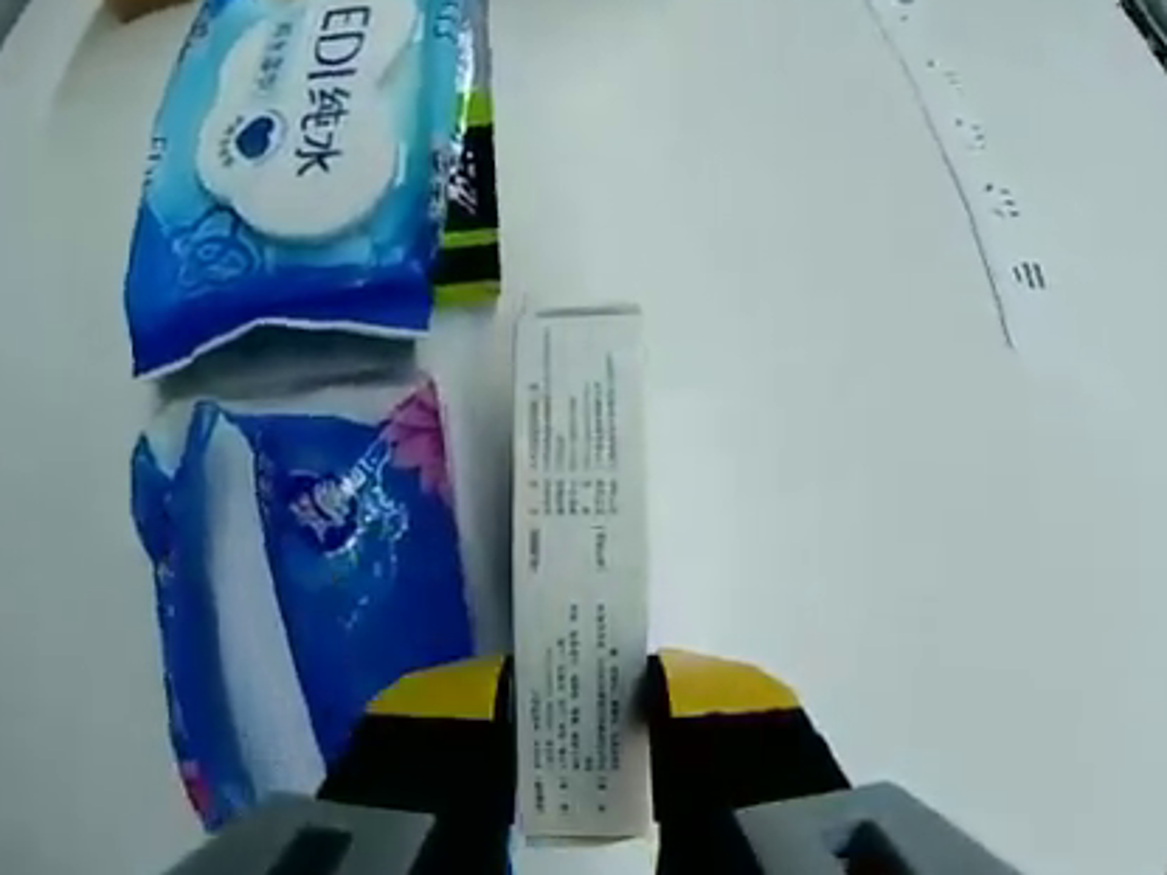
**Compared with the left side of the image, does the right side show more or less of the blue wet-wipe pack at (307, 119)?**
less

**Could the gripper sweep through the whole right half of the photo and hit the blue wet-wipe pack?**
no

